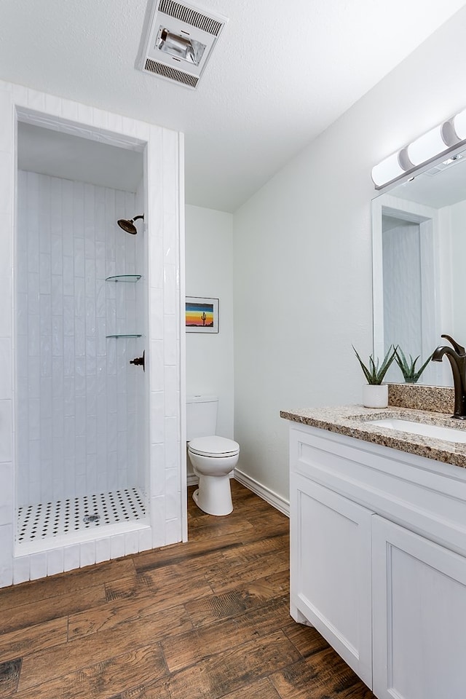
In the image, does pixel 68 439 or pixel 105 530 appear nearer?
pixel 105 530

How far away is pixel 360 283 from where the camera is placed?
1.91 metres

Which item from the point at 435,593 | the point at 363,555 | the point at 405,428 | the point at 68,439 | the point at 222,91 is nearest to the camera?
the point at 435,593

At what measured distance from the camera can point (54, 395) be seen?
8.72 feet

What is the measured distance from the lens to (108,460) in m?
2.83

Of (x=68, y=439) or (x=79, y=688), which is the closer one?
(x=79, y=688)

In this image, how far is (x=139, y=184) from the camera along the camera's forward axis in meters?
2.77

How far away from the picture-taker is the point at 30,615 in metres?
1.56

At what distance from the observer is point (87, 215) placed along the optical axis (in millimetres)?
2766

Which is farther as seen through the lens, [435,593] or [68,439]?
[68,439]

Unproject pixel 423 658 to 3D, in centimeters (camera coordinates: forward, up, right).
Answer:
(96, -80, 49)

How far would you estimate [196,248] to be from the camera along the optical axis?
3178mm

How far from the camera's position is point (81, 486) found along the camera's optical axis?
107 inches

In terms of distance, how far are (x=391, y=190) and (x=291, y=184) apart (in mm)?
900

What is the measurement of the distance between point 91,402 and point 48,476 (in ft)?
1.90

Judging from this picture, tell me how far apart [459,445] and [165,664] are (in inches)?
48.6

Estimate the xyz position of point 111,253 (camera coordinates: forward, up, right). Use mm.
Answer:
(2857, 736, -932)

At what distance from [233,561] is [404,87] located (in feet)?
7.87

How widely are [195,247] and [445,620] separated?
286 centimetres

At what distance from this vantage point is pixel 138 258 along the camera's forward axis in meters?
2.90

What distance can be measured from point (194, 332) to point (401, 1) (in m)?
2.33

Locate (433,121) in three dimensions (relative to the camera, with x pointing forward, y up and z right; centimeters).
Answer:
(151, 93, 82)

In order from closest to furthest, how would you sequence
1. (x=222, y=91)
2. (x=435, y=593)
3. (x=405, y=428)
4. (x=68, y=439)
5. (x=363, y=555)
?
(x=435, y=593)
(x=363, y=555)
(x=405, y=428)
(x=222, y=91)
(x=68, y=439)
